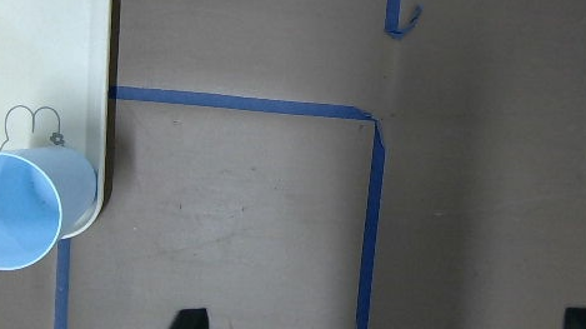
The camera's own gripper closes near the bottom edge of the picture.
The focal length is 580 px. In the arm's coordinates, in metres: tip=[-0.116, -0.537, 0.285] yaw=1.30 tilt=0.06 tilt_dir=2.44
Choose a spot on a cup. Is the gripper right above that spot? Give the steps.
Cup: pixel (11, 203)
Going straight down, the gripper lands at: (357, 161)
Error right in the image: about -0.256 m
Error up in the image: about -0.021 m
Image right, in the arm's axes = (cos(yaw), sin(yaw)) = (cos(1.30), sin(1.30)) = (0.267, 0.964)
Image up, in the arm's axes = (-sin(yaw), cos(yaw)) = (-0.964, 0.267)
Move = error right * image right + error up * image up = -0.256 * (0.267, 0.964) + (-0.021) * (-0.964, 0.267) = (-0.048, -0.252) m
Target = tip + move = (-0.116, -0.537) + (-0.048, -0.252) = (-0.164, -0.789) m
Length of the move = sqrt((-0.048)^2 + (-0.252)^2) = 0.257 m
Lined up (within 0.02 m)? 0.257 >= 0.02, so no
